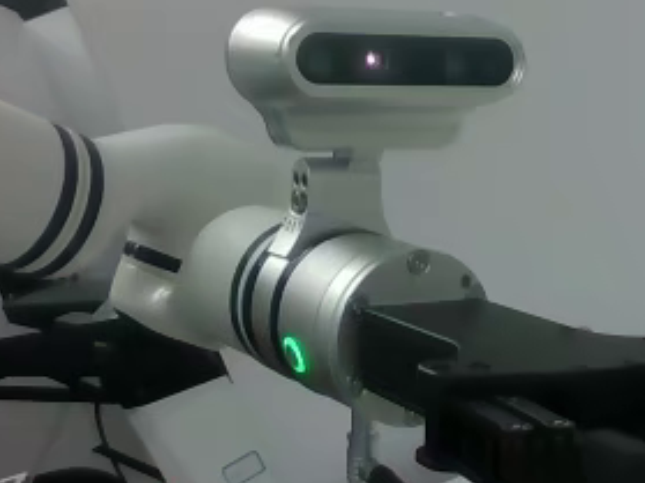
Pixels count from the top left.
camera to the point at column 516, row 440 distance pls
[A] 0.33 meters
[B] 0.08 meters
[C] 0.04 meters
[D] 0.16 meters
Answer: A
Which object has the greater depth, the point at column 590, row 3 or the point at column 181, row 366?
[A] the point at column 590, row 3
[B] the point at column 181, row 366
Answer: B
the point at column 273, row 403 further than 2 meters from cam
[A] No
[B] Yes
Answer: A
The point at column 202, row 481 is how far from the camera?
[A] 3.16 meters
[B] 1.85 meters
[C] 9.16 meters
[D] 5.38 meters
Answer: B
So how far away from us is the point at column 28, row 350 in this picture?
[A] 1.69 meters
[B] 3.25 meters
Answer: A
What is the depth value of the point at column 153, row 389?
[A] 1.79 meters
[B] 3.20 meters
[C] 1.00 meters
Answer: A
